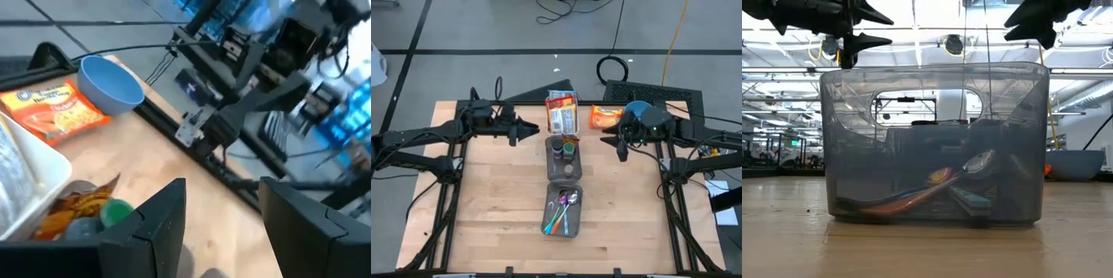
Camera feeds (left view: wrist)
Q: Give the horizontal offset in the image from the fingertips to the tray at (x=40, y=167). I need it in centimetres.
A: left 21.2 centimetres
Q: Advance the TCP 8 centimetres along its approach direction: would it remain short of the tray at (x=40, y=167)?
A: yes
